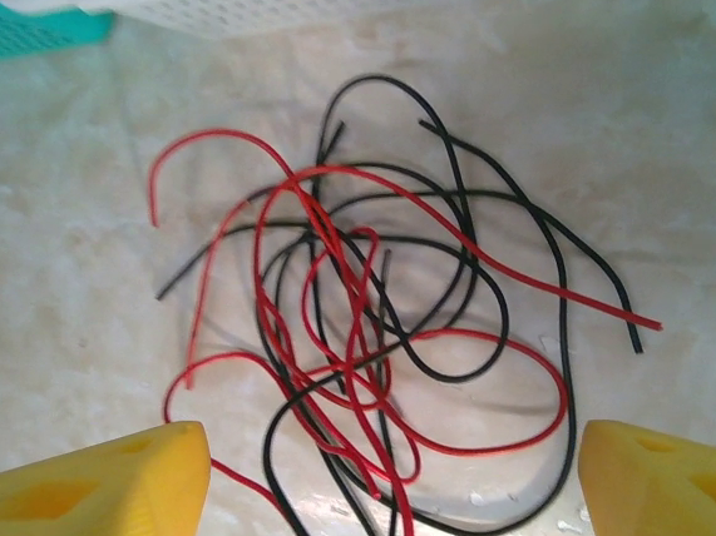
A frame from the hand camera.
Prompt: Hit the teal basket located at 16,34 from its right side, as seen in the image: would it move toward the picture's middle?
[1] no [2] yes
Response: 1

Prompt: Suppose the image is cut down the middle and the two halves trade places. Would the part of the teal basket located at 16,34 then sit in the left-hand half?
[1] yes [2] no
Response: 2

